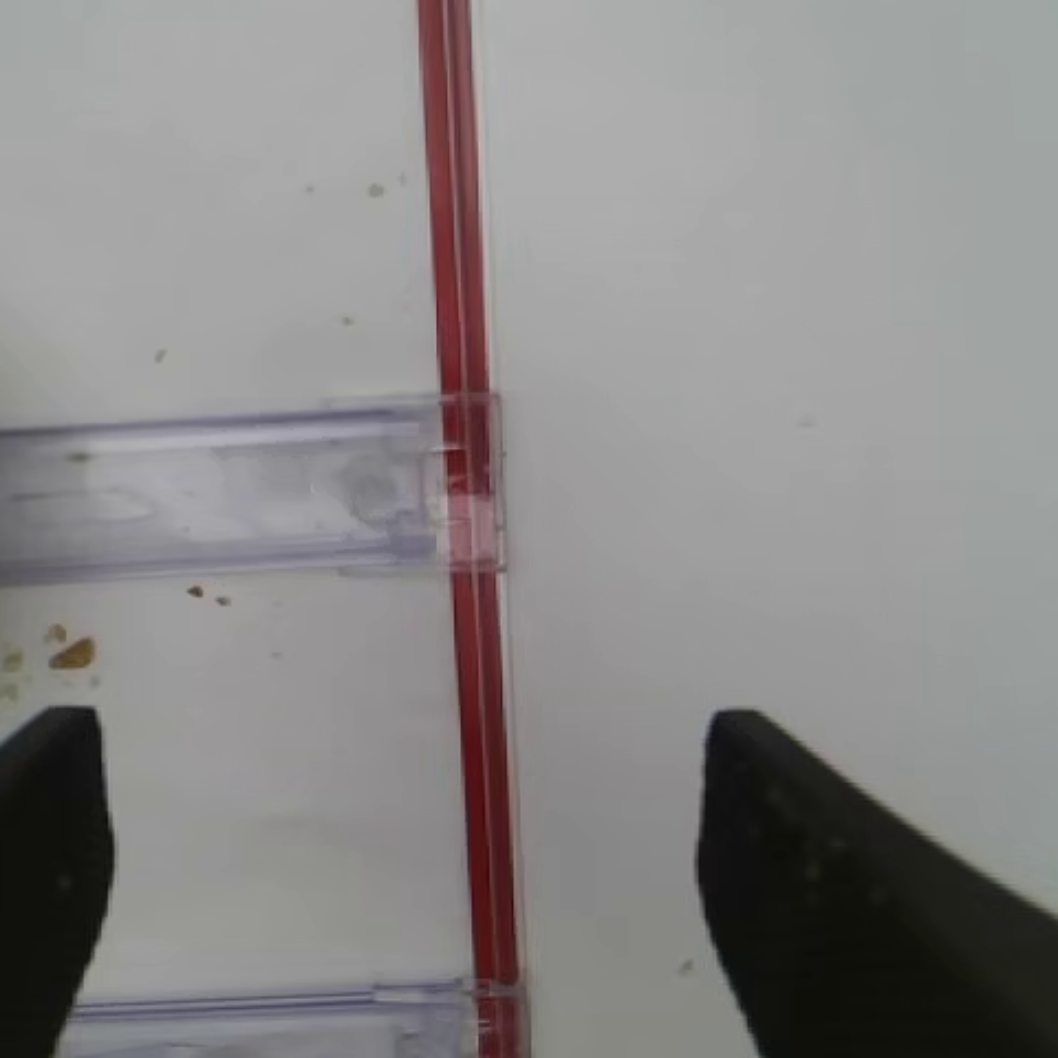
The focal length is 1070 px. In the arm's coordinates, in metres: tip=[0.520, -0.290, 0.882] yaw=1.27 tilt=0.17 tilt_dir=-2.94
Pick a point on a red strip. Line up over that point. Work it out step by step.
Red strip: at (448, 38)
Spot straight below the gripper: (445, 526)
Gap right in the image: about -0.001 m
Gap up in the image: about 0.098 m
Image right, in the arm's axes = (cos(yaw), sin(yaw)) = (cos(1.27), sin(1.27)) = (0.296, 0.955)
Image up, in the arm's axes = (-sin(yaw), cos(yaw)) = (-0.955, 0.296)
Move = gap right * image right + gap up * image up = -0.001 * (0.296, 0.955) + 0.098 * (-0.955, 0.296) = (-0.094, 0.028) m
New position = tip + move = (0.520, -0.290) + (-0.094, 0.028) = (0.426, -0.262) m
Distance to move = sqrt((-0.094)^2 + 0.028^2) = 0.098 m
Lined up before moving (within 0.02 m)? 0.098 >= 0.02, so no
